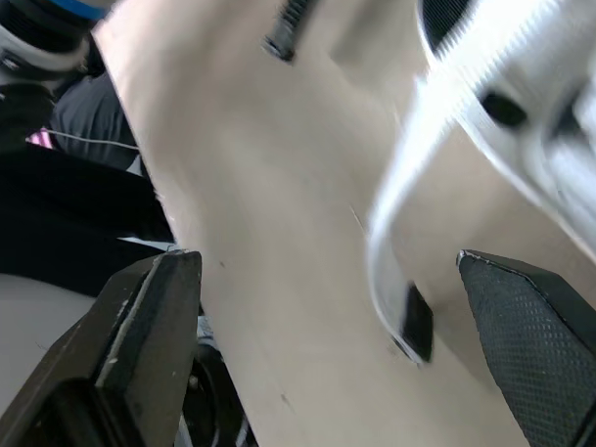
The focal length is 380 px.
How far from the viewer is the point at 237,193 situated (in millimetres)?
199

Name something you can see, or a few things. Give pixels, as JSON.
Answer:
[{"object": "loose strap", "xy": [398, 193]}]

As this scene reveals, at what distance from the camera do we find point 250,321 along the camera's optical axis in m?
0.182

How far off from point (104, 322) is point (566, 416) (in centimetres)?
7.8

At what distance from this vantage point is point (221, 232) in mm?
203

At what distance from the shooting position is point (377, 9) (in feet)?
0.526

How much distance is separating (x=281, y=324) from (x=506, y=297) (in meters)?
0.108

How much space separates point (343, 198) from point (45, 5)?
0.534 feet

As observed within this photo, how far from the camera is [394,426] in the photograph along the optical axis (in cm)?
13.3

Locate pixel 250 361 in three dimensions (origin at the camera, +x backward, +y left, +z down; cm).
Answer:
(-17.8, 2.3, 6.5)

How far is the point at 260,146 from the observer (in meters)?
0.193

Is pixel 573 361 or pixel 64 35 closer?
pixel 573 361

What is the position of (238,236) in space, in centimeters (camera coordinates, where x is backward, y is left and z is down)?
(-19.4, 3.0, 0.6)

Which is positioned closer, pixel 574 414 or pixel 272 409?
pixel 574 414

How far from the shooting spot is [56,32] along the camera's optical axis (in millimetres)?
182

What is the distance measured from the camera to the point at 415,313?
0.129 m

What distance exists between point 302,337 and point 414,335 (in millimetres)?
52

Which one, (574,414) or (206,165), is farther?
(206,165)
